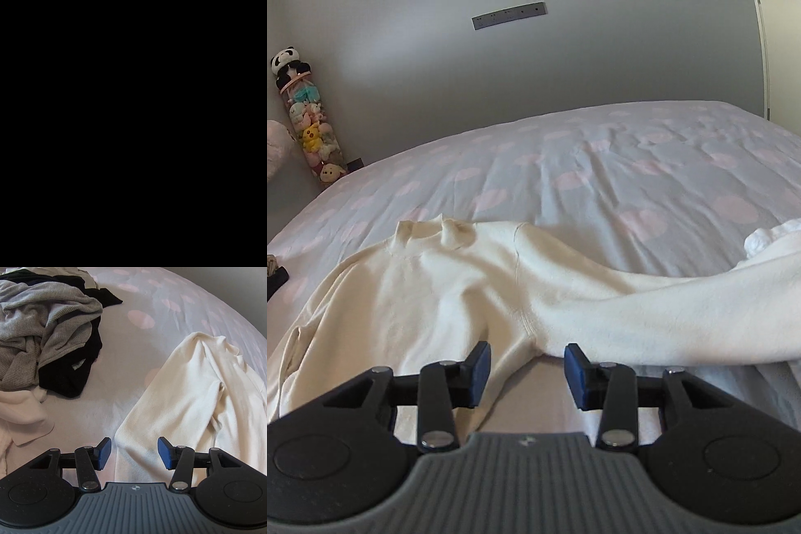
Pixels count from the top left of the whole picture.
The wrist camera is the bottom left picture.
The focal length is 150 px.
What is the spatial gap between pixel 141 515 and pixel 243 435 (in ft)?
1.14

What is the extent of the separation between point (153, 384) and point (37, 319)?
0.21 m

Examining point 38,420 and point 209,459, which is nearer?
point 209,459

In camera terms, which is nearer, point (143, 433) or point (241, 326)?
point (143, 433)

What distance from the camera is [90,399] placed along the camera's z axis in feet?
0.71

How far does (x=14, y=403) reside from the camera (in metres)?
0.14

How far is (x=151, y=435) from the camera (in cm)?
22.0

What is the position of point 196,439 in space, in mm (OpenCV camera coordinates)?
(103, 63, 231)

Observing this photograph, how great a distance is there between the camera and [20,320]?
0.14 meters

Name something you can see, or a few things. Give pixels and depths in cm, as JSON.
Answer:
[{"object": "cream long-sleeved sweater", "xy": [192, 394], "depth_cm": 27.7}]

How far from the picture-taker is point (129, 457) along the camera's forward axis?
19.8cm

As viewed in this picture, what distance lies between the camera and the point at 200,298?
1.985 ft

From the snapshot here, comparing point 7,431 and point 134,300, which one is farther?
point 134,300

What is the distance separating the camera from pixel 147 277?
20.79 inches

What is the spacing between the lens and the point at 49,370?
0.586ft

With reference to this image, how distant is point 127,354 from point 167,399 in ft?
0.36

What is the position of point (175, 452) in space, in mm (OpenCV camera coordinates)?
(29, 36, 99)

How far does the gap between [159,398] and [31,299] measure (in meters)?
0.25
